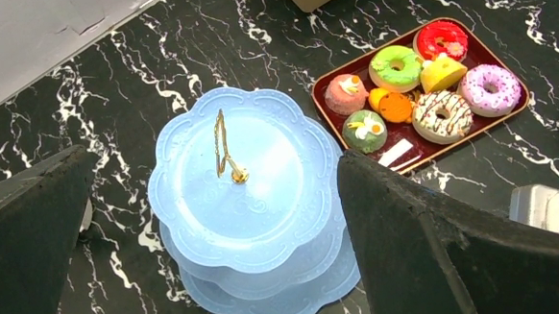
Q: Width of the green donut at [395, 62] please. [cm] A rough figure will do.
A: 6 cm
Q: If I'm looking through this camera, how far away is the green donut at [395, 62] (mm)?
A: 572 mm
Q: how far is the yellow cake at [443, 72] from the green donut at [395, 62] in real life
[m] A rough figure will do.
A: 0.07 m
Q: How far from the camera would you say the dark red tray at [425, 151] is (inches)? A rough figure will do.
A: 21 in
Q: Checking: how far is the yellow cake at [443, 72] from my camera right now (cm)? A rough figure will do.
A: 52 cm
